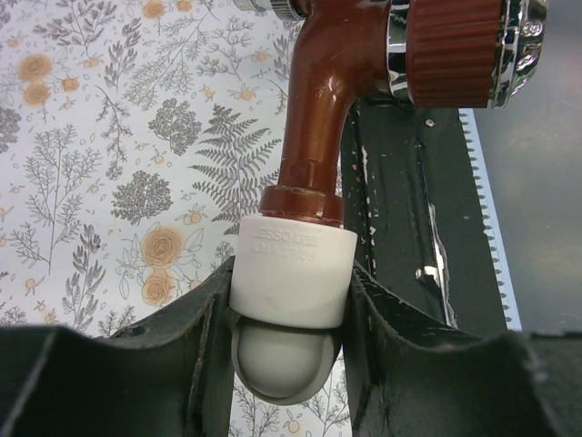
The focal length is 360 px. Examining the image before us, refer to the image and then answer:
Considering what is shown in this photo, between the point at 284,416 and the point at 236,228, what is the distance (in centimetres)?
17.3

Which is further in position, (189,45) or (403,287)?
(189,45)

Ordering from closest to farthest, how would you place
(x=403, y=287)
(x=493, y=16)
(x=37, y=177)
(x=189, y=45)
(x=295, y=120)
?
(x=493, y=16) → (x=295, y=120) → (x=403, y=287) → (x=37, y=177) → (x=189, y=45)

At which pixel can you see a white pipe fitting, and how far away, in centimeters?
[291, 274], 9.7 centimeters

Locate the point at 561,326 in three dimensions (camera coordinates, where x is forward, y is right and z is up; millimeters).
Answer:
(316, 238, -96)

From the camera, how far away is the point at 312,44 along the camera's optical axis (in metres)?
0.109

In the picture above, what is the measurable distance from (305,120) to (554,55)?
464 mm

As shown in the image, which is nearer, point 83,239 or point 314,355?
point 314,355

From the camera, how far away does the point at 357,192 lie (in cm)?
36.6

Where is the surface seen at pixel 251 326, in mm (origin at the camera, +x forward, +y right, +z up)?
(103, -13, -31)

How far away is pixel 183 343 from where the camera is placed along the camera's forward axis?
0.070 meters

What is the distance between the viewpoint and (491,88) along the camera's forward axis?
0.300 ft

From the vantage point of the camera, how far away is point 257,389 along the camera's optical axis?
0.342ft

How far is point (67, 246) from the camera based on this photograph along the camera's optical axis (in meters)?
0.348

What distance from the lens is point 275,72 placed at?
1.368 feet

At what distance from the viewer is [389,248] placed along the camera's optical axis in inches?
13.47

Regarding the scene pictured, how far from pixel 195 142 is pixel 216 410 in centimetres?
33.1

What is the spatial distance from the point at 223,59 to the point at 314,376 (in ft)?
1.343
